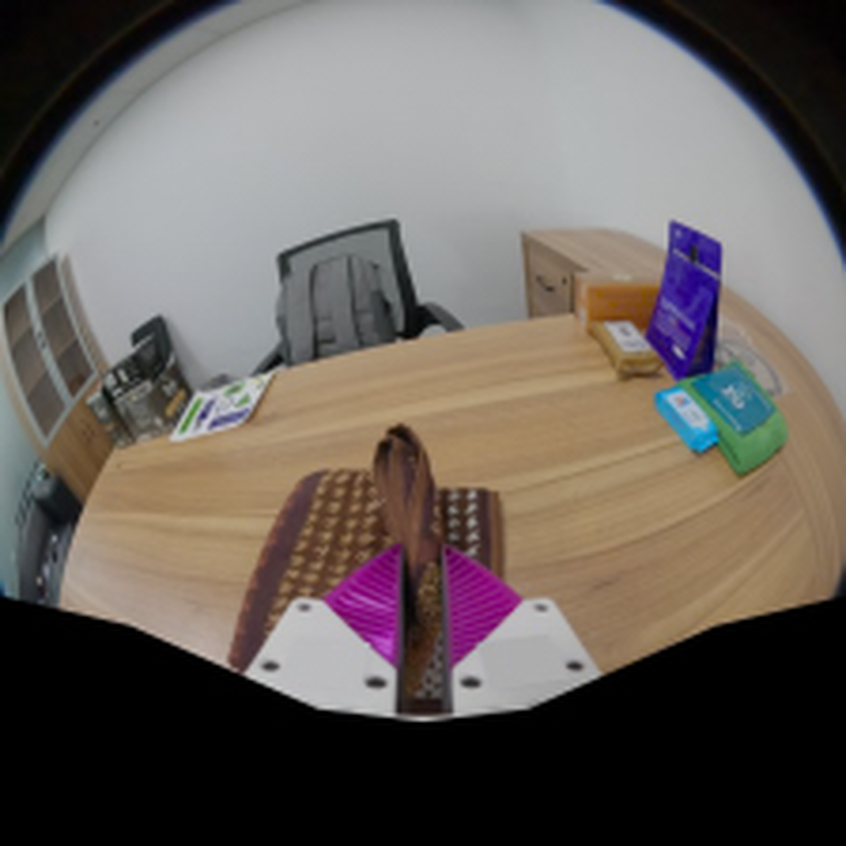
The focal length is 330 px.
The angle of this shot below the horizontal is 41 degrees.
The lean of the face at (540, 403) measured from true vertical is 90 degrees.
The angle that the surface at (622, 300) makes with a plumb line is 13 degrees.
